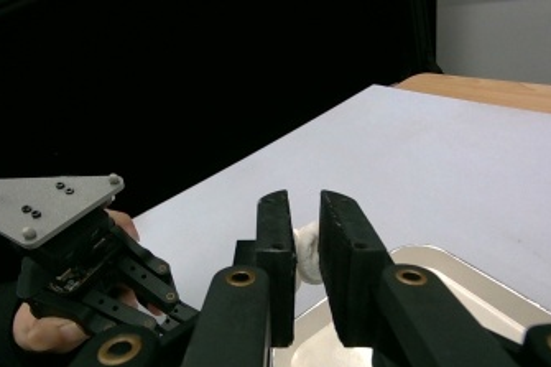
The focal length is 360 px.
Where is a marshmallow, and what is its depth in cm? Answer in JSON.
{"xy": [305, 250], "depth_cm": 10.0}
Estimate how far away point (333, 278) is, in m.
0.088
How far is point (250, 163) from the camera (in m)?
0.538
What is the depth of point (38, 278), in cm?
21.0
